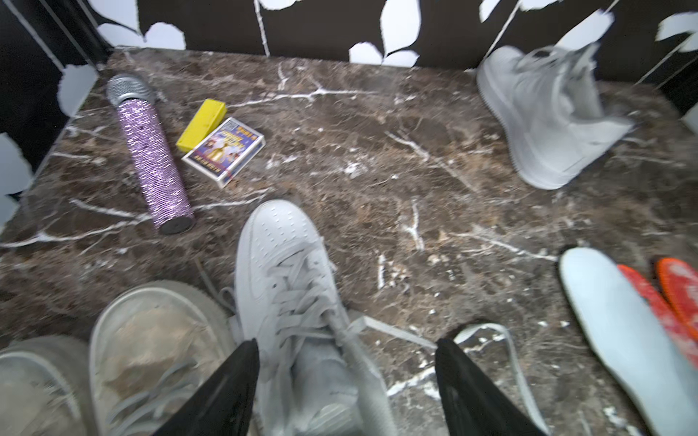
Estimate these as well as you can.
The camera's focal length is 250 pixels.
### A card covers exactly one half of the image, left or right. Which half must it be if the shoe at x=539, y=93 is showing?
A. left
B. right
A.

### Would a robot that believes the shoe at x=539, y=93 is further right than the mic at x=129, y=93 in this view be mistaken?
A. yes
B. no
B.

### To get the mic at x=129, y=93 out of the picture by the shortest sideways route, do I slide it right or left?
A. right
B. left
B.

